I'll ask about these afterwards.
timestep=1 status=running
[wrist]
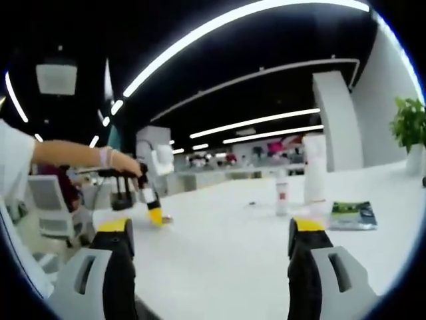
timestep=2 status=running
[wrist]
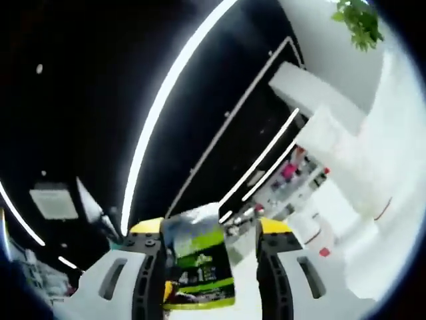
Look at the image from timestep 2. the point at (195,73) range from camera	1930 mm.
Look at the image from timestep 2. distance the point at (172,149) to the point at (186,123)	636 mm.
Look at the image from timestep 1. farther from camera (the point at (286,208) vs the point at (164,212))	The point at (164,212).
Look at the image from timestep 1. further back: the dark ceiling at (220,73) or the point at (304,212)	The dark ceiling at (220,73).
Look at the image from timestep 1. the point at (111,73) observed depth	1972 mm.
